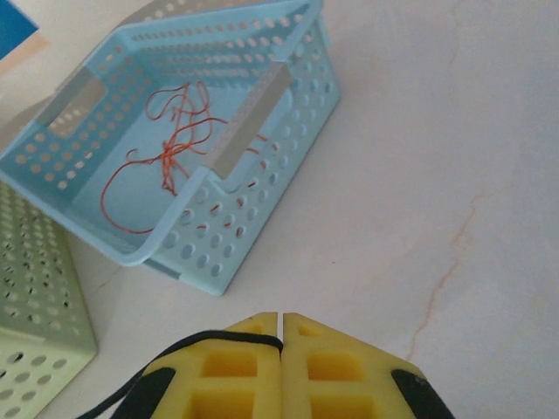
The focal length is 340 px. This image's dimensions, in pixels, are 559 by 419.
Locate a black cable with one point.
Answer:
(219, 333)

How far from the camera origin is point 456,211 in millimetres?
194

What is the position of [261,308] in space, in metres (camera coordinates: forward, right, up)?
(0.217, -0.010, -0.063)

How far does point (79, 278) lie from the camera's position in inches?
12.43

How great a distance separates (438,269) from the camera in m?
0.18

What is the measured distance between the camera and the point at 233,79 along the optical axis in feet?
1.14

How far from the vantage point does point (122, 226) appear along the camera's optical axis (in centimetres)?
32.4

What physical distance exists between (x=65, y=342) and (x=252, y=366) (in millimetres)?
225

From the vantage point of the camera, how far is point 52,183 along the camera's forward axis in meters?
0.37

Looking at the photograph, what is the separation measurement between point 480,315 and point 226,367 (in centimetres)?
14.1

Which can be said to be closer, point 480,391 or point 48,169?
point 480,391

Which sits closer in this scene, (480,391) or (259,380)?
(259,380)

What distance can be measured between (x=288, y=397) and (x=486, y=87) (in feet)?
0.81

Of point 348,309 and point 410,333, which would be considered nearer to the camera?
point 410,333

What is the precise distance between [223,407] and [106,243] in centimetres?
15.0

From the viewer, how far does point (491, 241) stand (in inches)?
7.00

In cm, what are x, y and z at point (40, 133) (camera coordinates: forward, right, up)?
(35.5, -24.8, 7.9)

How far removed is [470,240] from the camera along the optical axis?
0.599 ft
